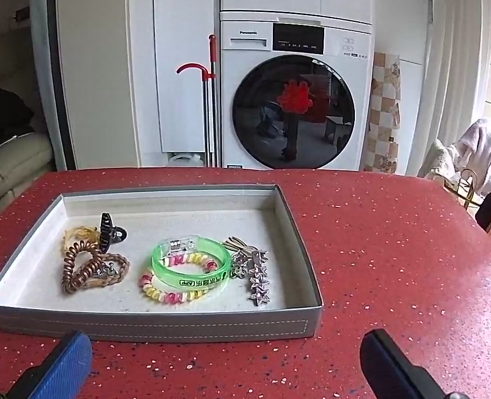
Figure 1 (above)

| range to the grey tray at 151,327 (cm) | 21.3 |
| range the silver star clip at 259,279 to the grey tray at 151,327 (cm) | 10.8 |
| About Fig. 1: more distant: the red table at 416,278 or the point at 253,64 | point at 253,64 |
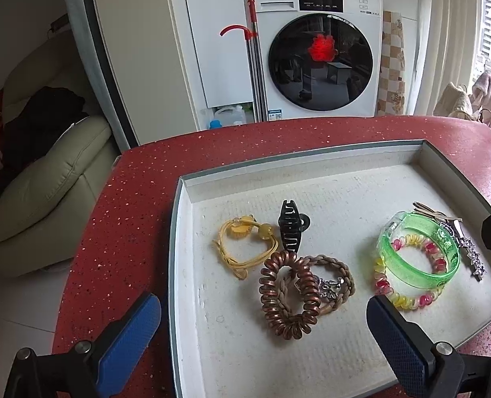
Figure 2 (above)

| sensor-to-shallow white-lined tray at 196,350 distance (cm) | 14.2 |
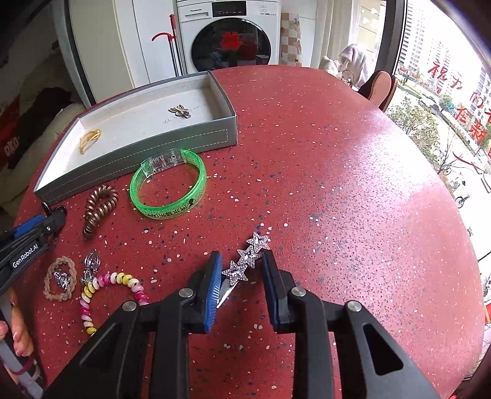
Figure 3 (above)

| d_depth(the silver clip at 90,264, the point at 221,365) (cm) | 3.0 |
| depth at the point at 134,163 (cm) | 17.4 |
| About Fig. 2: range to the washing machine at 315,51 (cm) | 92.4 |
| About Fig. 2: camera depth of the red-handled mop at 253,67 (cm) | 83.2 |
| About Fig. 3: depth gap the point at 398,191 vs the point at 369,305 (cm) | 5.5 |
